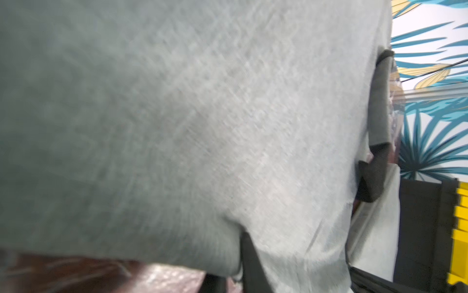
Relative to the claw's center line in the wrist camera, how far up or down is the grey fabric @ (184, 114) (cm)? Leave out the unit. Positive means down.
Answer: -7.1
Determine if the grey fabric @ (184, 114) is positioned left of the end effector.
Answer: Yep
